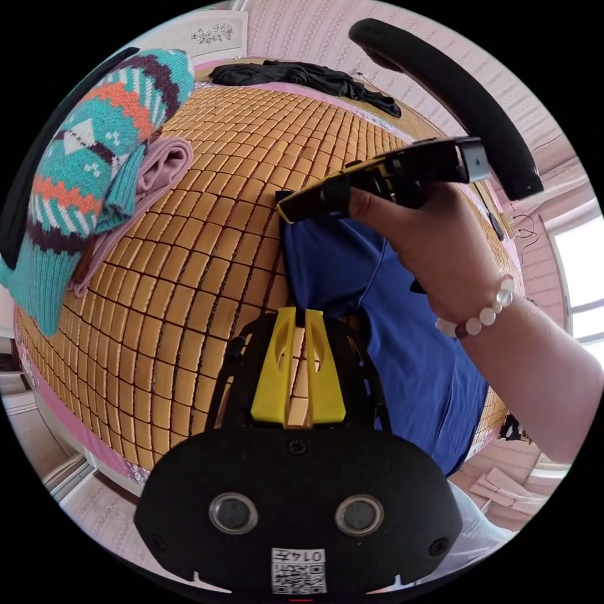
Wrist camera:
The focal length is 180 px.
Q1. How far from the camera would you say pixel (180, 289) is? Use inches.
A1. 7.2 inches

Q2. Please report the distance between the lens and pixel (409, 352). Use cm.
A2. 25.1 centimeters

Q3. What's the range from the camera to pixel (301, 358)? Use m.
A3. 0.202 meters

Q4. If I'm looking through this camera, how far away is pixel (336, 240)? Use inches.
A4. 9.2 inches

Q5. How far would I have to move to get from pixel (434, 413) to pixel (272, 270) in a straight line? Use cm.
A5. 39.2 centimeters

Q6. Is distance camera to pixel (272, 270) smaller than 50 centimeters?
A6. yes

